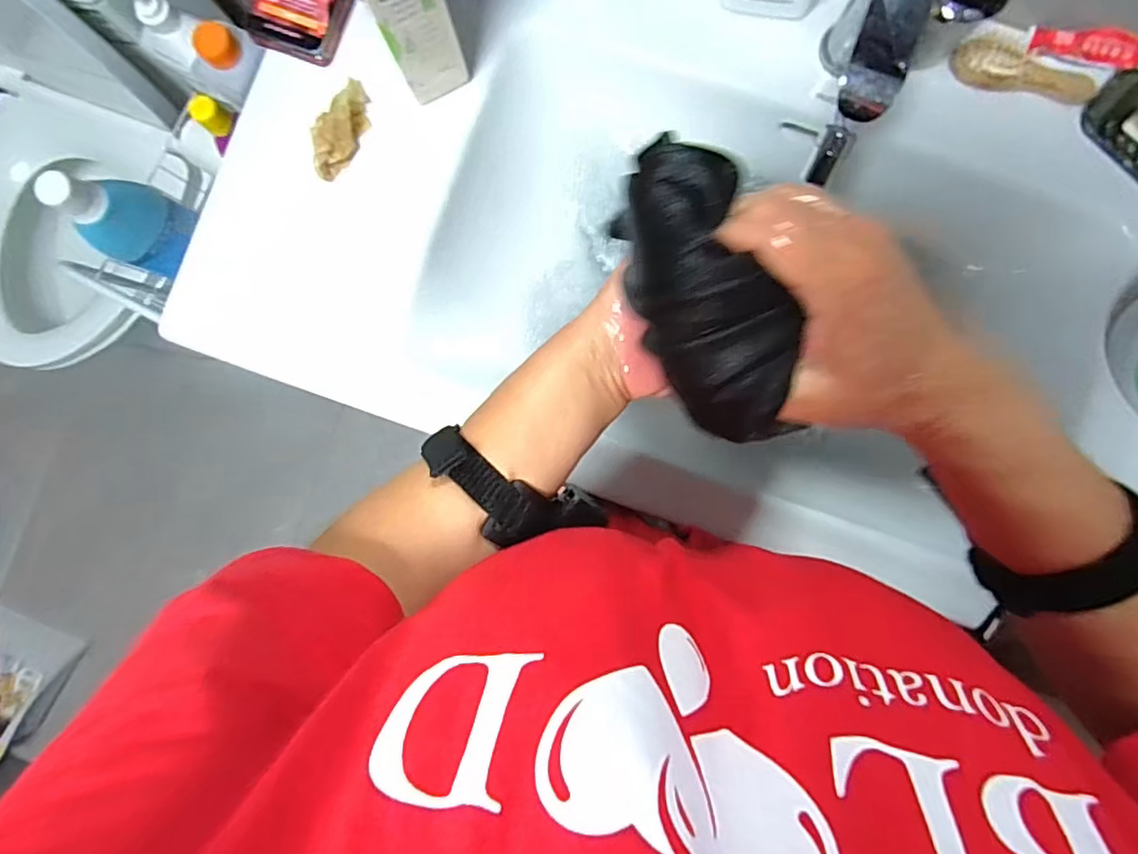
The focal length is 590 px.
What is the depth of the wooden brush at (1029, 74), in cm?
51.6
